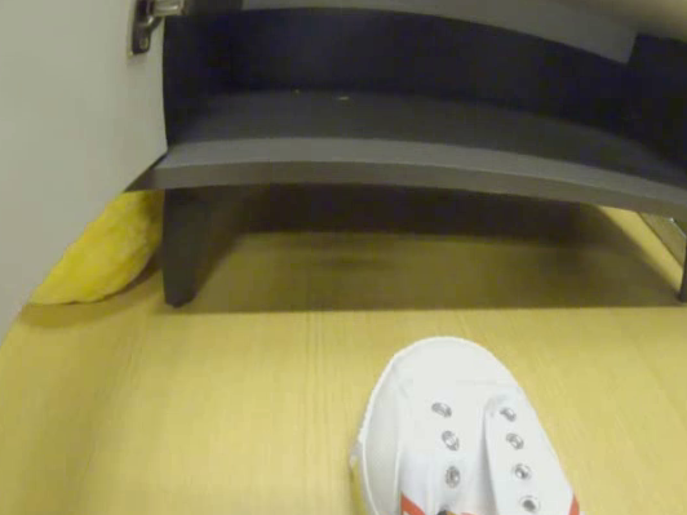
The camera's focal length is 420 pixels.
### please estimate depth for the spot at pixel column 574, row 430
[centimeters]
approximately 16.3 cm

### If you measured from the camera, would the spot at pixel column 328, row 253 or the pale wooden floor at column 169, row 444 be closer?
the pale wooden floor at column 169, row 444

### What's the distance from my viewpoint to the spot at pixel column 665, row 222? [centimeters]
approximately 32.9 cm

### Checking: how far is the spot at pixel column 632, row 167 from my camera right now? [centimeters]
approximately 22.6 cm

